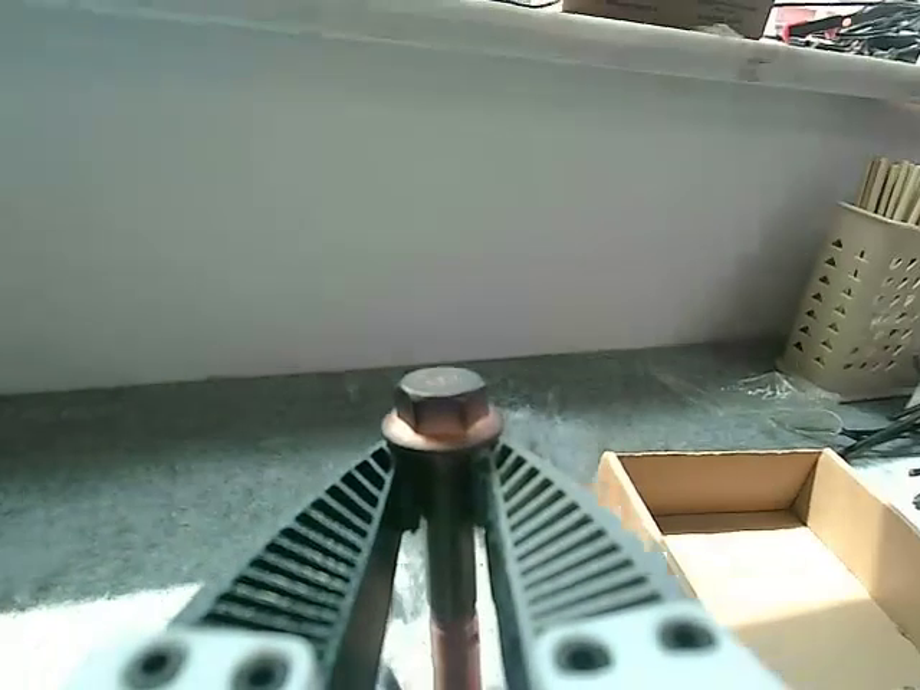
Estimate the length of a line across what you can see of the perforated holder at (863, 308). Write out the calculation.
Real size ≈ 15.1 cm
Opposite edges: (838, 394), (903, 223)
Size in the image = √((903 − 838)² + (394 − 223)²) = 183 px
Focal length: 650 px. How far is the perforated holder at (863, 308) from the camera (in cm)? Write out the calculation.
Distance from the camera = focal length × real size ÷ size in the image = 650 × 15.1 ÷ 183 = 53.6 cm
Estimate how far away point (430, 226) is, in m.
0.48
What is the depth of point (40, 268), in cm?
40.9
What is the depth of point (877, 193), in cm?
55.1
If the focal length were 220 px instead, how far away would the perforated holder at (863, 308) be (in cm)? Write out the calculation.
Distance from the camera = focal length × real size ÷ size in the image = 220 × 15.1 ÷ 183 = 18.2 cm
